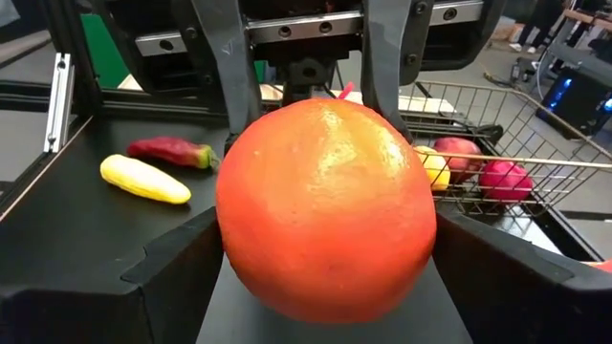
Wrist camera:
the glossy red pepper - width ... 3.8 cm
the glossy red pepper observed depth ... 44.1 cm
